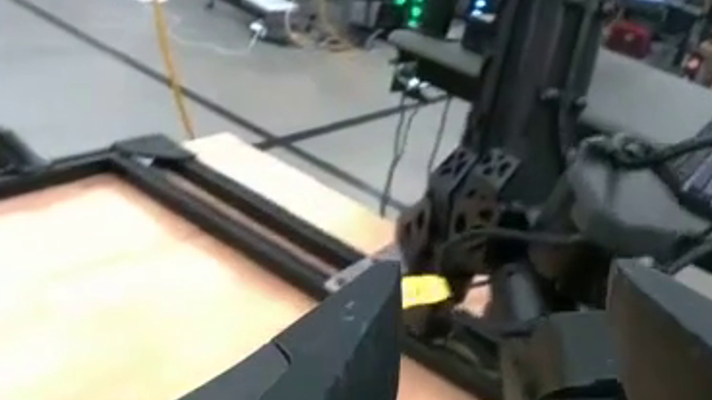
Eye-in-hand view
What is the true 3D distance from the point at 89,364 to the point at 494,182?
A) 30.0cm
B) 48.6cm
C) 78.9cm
A)
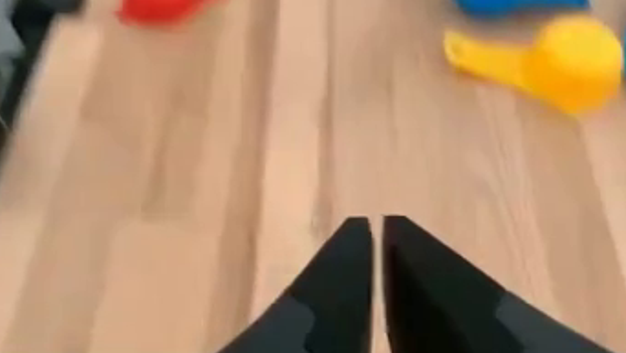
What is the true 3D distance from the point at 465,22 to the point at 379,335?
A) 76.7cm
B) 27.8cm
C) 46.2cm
B)
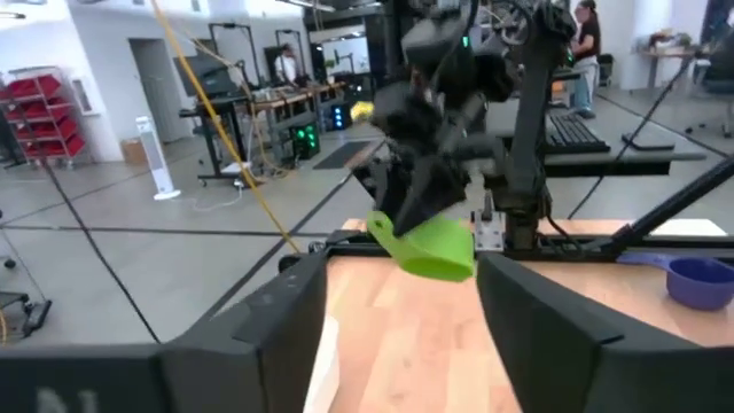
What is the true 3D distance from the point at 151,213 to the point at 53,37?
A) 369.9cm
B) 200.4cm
A)
